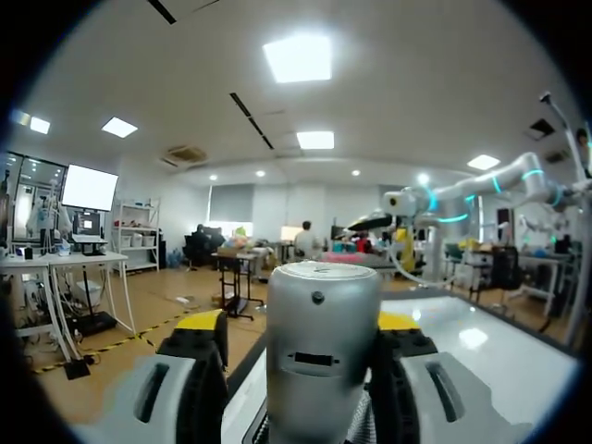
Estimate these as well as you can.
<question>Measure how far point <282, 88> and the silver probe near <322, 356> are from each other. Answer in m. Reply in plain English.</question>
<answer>Close to 2.47 m.</answer>
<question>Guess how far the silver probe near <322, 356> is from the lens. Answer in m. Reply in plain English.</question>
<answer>0.07 m or so.</answer>
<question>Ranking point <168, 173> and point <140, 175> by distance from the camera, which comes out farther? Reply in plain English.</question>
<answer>Point <168, 173>, I'd say.</answer>
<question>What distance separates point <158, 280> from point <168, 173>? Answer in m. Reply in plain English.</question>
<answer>2.90 m</answer>
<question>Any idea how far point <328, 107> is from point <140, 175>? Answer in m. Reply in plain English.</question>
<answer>Just about 4.28 m.</answer>
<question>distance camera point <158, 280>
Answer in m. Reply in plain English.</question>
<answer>Roughly 2.88 m from the viewpoint.</answer>
